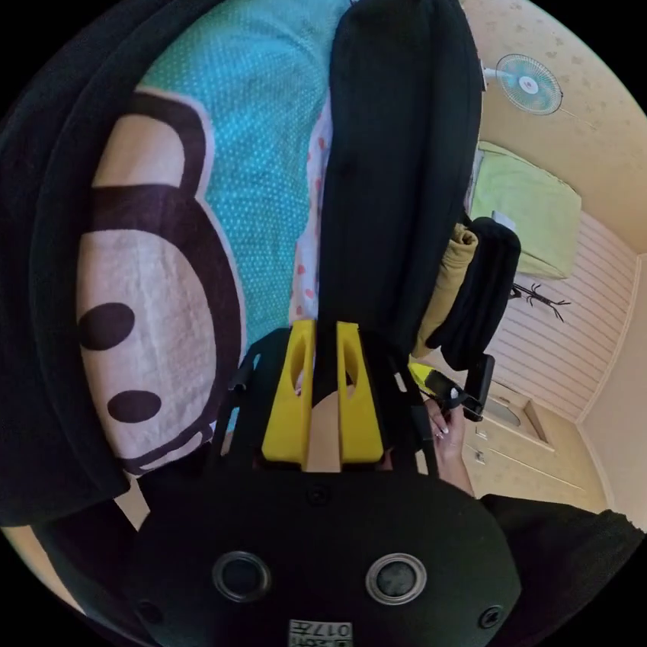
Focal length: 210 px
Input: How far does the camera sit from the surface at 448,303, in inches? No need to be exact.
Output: It's about 16 in away.
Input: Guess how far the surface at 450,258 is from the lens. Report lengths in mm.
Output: 354 mm or so.
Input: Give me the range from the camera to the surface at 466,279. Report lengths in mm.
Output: Looks like 378 mm.
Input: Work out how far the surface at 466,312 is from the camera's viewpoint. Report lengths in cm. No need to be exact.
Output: Roughly 41 cm.
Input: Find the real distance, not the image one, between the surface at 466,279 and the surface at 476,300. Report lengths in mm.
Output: My estimate is 54 mm.
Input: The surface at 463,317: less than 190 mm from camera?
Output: No
